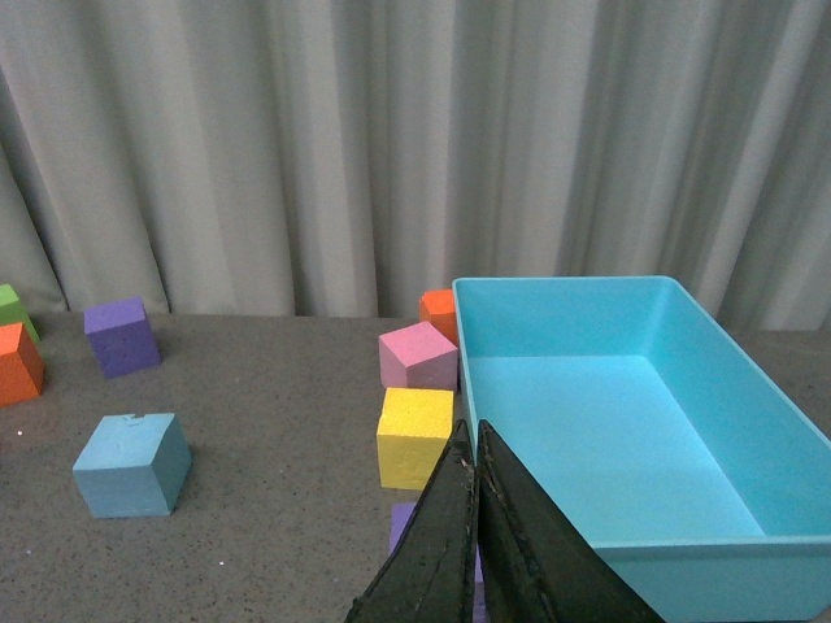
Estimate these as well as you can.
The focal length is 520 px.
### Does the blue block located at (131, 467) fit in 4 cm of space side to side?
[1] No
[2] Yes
1

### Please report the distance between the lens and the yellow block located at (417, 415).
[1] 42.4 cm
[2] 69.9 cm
1

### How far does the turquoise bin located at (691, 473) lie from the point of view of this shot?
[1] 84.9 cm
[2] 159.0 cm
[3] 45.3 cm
3

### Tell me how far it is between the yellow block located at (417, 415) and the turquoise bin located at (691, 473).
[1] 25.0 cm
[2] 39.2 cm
1

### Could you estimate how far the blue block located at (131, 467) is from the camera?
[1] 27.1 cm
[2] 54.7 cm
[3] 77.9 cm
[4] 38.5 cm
4

